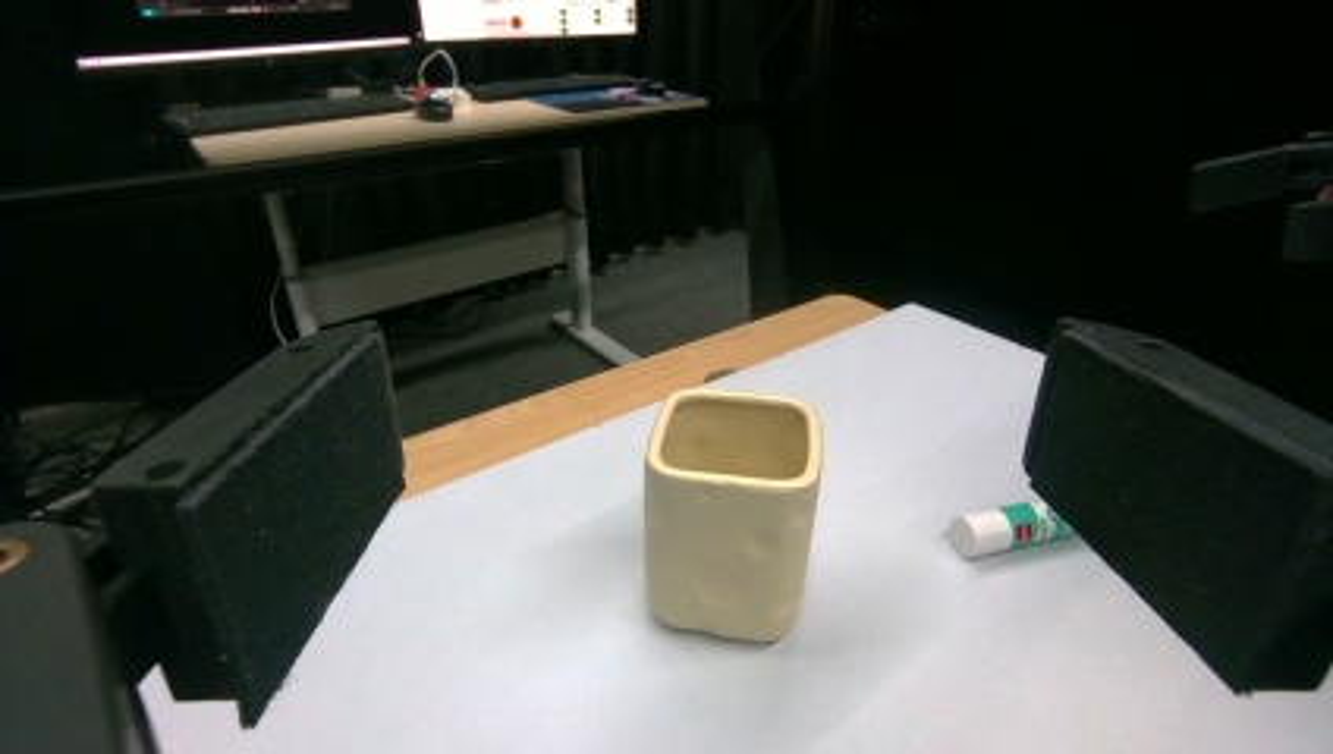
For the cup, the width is 8 cm.
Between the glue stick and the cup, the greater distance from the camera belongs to the glue stick.
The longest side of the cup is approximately 12 cm.
